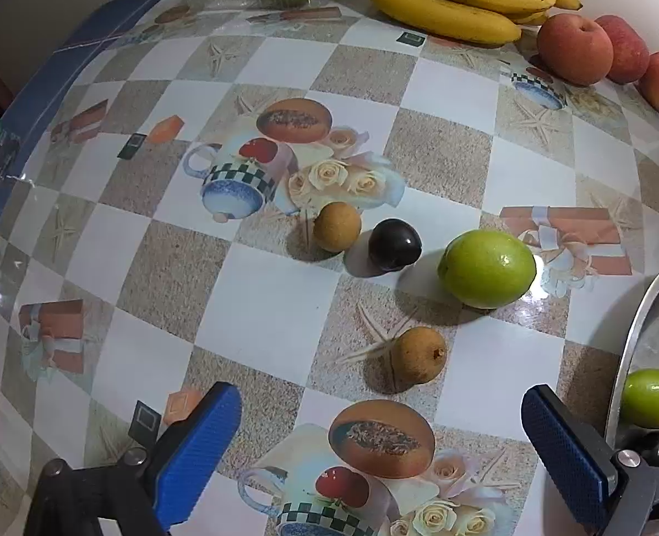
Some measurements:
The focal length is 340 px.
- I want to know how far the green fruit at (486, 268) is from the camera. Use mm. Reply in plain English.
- That's 139 millimetres.
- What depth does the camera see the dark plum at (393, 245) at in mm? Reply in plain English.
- It's 162 millimetres away.
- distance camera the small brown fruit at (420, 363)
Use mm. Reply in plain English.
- 139 millimetres or so.
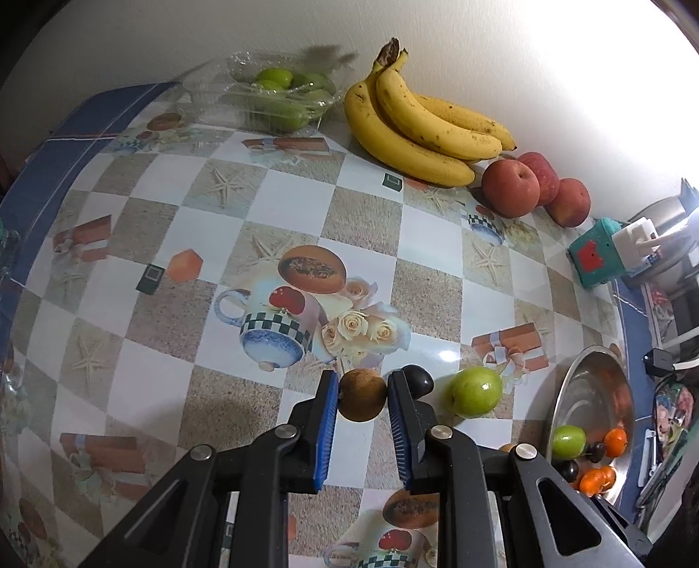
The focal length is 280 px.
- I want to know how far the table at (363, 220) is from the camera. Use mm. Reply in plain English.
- That's 247 millimetres.
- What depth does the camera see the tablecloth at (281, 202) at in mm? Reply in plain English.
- It's 237 millimetres away.
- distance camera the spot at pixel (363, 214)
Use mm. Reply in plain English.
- 249 millimetres or so.
